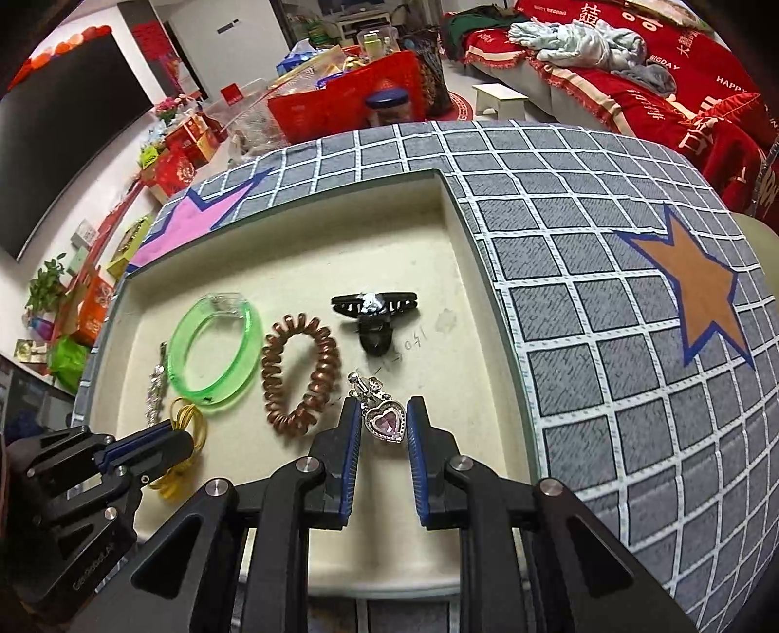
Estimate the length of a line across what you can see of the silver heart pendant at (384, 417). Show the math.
Physical span: about 1.8 cm
Endpoints: (384, 400), (384, 440)
Span in the image = 440 - 400 = 40 px
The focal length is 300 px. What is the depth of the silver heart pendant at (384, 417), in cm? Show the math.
Depth = focal length * physical span / span in the image = 300 * 1.8 / 40 = 13.5 cm
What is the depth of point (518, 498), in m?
0.067
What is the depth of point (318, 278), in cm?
18.2
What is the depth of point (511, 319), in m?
0.147
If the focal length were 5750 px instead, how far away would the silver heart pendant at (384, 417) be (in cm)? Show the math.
Depth = focal length * physical span / span in the image = 5750 * 1.8 / 40 = 258.8 cm
